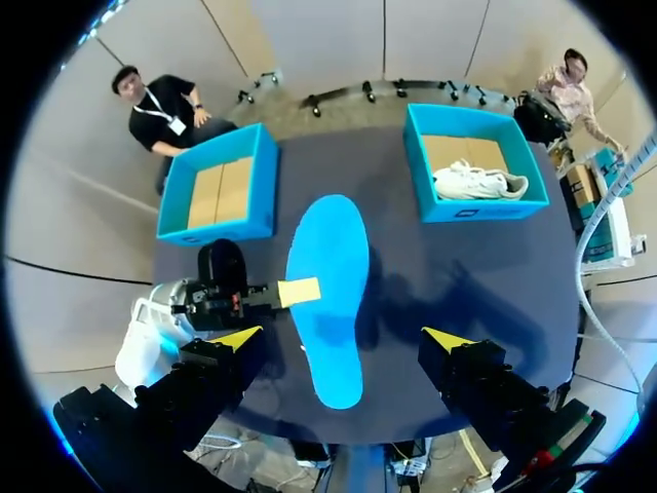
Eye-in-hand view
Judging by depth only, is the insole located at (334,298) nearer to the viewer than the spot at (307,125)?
Yes

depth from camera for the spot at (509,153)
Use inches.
About 19.6 in

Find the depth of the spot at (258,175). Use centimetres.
About 49.4 cm

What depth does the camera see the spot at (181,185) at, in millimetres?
About 577 mm

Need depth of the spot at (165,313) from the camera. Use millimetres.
About 211 mm

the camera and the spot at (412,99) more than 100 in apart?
No

